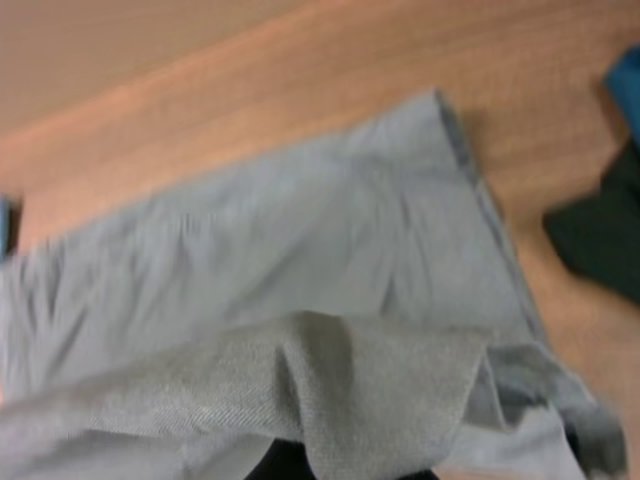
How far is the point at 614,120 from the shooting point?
0.308 m

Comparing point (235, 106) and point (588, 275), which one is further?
point (235, 106)

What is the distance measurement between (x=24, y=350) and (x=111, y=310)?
0.369 ft

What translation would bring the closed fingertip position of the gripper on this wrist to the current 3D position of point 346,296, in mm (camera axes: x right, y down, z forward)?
(17, 11, 252)

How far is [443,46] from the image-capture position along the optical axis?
0.373 metres

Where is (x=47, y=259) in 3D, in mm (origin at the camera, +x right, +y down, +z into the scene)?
(-292, 21, 476)

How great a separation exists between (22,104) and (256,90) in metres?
0.292

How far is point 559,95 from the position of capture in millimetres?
327

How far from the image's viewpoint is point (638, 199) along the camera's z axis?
0.278 meters

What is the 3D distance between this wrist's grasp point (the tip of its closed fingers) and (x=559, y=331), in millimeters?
251

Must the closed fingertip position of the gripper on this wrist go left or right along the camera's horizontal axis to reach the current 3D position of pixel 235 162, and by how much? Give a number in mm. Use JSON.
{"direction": "left", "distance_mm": 85}

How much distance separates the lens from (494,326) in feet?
0.991

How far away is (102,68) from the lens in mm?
476

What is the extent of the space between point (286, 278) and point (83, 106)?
349 millimetres

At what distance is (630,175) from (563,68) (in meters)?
0.103

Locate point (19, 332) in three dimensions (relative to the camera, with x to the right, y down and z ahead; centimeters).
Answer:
(-31.2, 9.6, 46.1)

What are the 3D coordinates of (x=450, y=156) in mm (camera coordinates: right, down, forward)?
(106, -67, 345)

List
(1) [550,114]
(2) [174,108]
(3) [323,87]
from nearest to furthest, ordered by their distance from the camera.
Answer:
(1) [550,114], (3) [323,87], (2) [174,108]

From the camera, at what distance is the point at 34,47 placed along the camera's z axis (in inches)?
17.24

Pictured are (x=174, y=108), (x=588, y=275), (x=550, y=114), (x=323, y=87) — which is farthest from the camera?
(x=174, y=108)

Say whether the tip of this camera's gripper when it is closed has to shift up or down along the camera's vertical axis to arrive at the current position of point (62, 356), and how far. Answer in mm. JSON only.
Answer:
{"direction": "down", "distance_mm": 80}

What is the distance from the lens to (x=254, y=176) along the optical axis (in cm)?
40.8

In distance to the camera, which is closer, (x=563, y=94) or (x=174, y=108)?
(x=563, y=94)

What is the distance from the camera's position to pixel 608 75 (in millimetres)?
306

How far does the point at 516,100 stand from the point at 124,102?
0.413m

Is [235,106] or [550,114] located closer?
[550,114]

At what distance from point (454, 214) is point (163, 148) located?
0.305m
